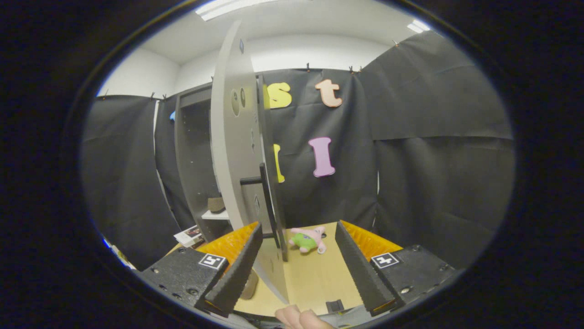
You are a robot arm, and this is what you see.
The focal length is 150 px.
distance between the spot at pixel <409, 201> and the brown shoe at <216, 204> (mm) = 1053
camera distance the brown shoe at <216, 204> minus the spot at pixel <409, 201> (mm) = -116
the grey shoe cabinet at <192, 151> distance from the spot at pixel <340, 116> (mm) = 930
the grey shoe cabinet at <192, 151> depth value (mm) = 557
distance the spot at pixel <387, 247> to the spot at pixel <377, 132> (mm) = 993
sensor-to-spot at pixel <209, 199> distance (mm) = 557
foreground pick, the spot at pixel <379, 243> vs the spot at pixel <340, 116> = spot at pixel <379, 243>
